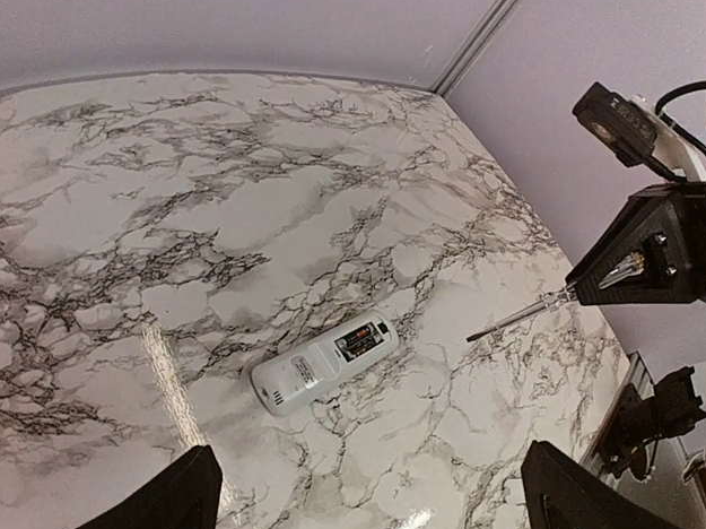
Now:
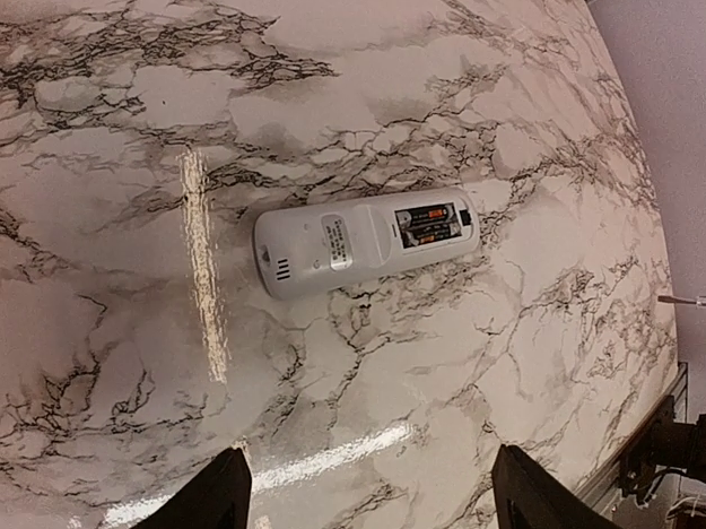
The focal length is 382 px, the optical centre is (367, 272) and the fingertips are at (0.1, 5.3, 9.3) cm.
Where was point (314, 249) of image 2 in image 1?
[292, 380]
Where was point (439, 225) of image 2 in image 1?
[366, 339]
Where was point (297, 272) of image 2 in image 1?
[286, 397]
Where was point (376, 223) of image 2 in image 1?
[324, 352]
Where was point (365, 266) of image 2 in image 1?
[327, 381]
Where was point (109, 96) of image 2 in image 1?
[129, 314]
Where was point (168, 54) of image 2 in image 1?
[158, 276]
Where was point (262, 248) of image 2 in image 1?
[261, 388]
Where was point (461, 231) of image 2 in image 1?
[382, 337]
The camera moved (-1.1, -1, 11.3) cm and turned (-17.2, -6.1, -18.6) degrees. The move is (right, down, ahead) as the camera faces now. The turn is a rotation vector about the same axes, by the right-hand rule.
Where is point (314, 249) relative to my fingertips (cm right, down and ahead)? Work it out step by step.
Match in image 1: (292, 380)
Lens distortion: too large to triangulate
Depth by eye ~ 18.1 cm
Right of the camera = (x - centre x) * depth / focal length = (314 - 367) * 18.1 / 382 = -2.5 cm
Down from the camera = (y - centre y) * depth / focal length = (249 - 272) * 18.1 / 382 = -1.1 cm
Offset = (right, down, depth) - fingertips = (-2.5, -1.1, 18.1) - (0.1, 5.3, 9.3) = (-2.6, -6.4, 8.8) cm
Would the fingertips close on that exact spot? no
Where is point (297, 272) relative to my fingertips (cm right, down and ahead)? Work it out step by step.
Match in image 1: (286, 397)
Lens distortion: too large to triangulate
Depth by eye ~ 17.8 cm
Right of the camera = (x - centre x) * depth / focal length = (297 - 367) * 17.8 / 382 = -3.3 cm
Down from the camera = (y - centre y) * depth / focal length = (272 - 272) * 17.8 / 382 = 0.0 cm
Offset = (right, down, depth) - fingertips = (-3.3, 0.0, 17.8) - (0.1, 5.3, 9.3) = (-3.4, -5.3, 8.5) cm
Would the fingertips close on that exact spot? no
